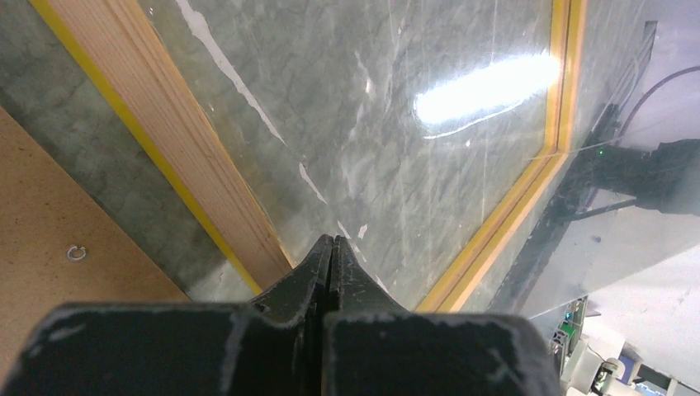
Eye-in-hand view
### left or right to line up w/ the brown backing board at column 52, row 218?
From what I can see, left.

